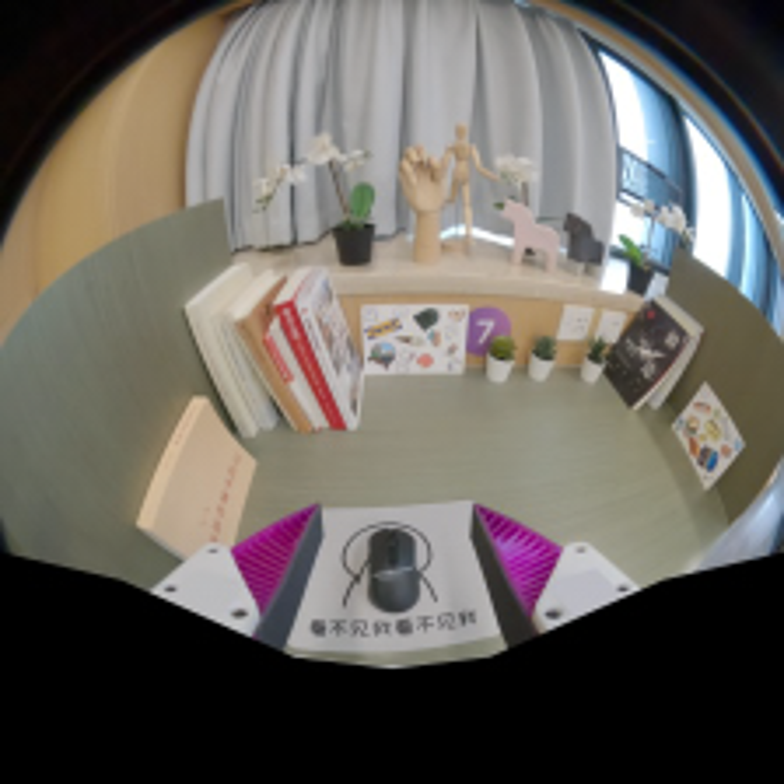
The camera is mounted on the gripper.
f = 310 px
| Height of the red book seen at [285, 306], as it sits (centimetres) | 23.5 |
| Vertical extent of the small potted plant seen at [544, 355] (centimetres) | 9.2 |
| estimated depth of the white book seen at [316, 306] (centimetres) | 41.4 |
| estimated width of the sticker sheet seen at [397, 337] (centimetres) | 13.6 |
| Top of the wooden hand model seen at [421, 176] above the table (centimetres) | 42.5 |
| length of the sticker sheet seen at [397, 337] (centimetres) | 20.2 |
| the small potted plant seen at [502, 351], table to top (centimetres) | 8.7 |
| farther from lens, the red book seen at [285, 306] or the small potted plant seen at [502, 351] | small potted plant |
